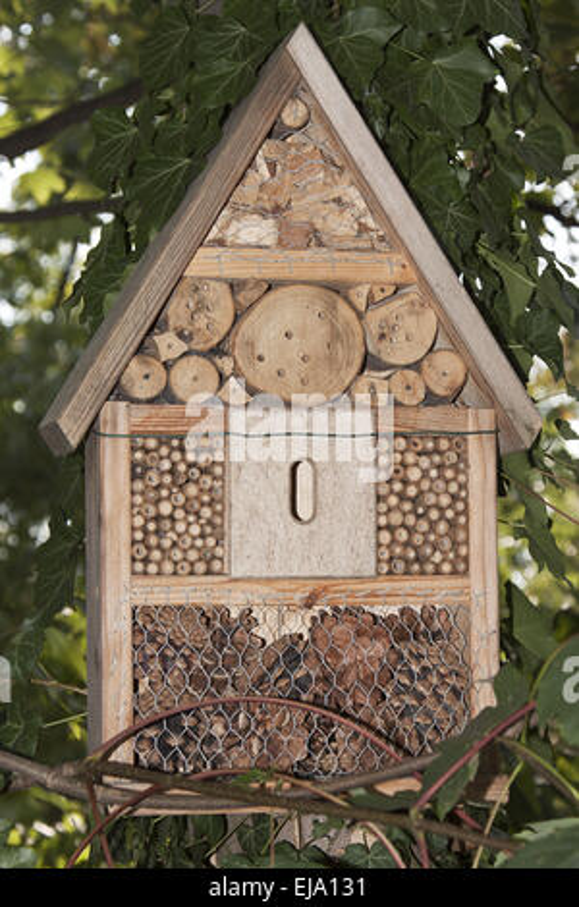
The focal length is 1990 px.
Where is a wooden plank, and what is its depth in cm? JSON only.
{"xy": [419, 246], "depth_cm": 124.5}
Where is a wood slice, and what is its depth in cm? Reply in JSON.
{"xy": [300, 342], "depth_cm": 124.1}
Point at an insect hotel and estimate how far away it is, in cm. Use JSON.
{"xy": [296, 535], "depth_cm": 123.4}
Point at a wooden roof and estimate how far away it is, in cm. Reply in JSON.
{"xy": [207, 211], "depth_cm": 122.7}
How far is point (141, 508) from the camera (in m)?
1.222
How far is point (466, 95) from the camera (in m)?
1.293
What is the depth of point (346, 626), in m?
1.246
